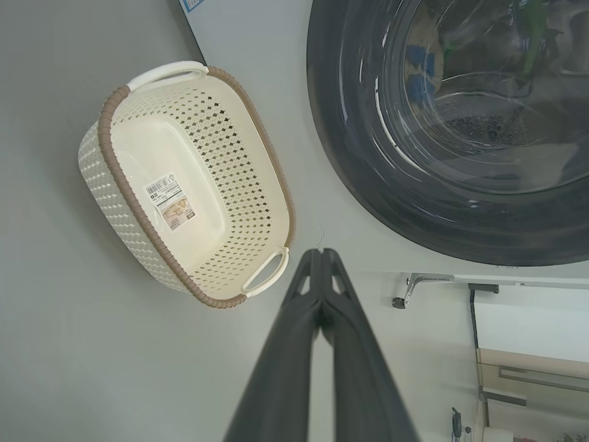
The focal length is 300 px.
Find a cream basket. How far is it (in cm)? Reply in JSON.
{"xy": [178, 164], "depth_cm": 48.5}
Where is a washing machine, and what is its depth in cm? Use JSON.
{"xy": [489, 126], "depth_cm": 39.8}
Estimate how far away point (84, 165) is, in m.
0.33
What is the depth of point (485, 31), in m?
0.35
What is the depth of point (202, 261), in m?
0.50
